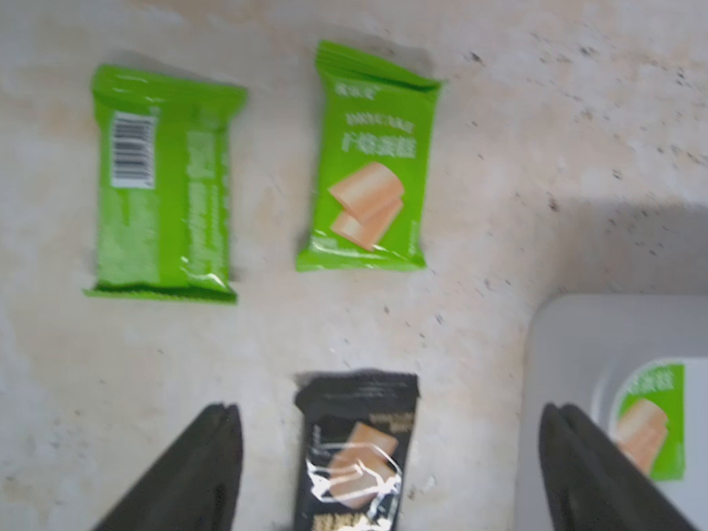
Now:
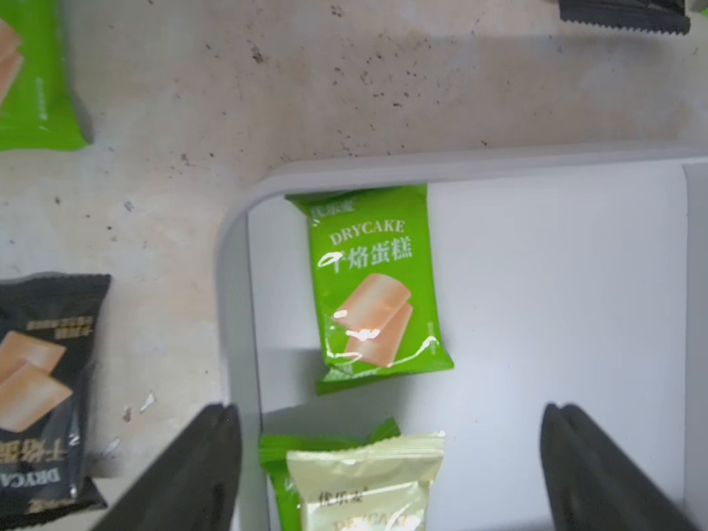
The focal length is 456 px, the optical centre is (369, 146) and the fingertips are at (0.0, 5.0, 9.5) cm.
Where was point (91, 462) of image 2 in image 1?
out of view
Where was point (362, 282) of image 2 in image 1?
[634, 405]
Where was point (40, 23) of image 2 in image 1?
[419, 177]
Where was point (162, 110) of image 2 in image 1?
[476, 243]
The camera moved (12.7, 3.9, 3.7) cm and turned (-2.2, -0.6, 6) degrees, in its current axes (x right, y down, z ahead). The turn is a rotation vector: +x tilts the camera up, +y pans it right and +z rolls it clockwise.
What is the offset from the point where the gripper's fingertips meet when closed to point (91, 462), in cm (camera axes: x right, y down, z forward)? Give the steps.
In image 1: out of view, so can't triangulate
Depth by eye ≈ 17.2 cm
Right of the camera ≈ -10.6 cm
Down from the camera ≈ 11.2 cm
From the fingertips = (right, down, depth) − fingertips = (-10.6, 11.2, 17.2) − (0.0, 5.0, 9.5) = (-10.6, 6.2, 7.7) cm
Between the fingers? no
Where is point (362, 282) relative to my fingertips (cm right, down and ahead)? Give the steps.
In image 1: (634, 405)
Lens distortion: small
With the camera's turn undone = (634, 405) rotated by (2.2, 0.6, -6) degrees = (660, 355)
Parallax in x = 660 − 362 = 298 px
Pixels from centre = 660 − 369 = 291 px
Depth = (focal length × move right − pixels from centre × move ahead) / parallax = (456 × 12.7 − 291 × 3.7) / 298 = (5791.2 − 1076.7) / 298 = 4714.5 / 298 = 15.8 cm
Right of the camera ≈ -0.2 cm
Down from the camera ≈ 4.4 cm
From the fingertips = (right, down, depth) − fingertips = (-0.2, 4.4, 15.8) − (0.0, 5.0, 9.5) = (-0.2, -0.6, 6.3) cm
Between the fingers? no
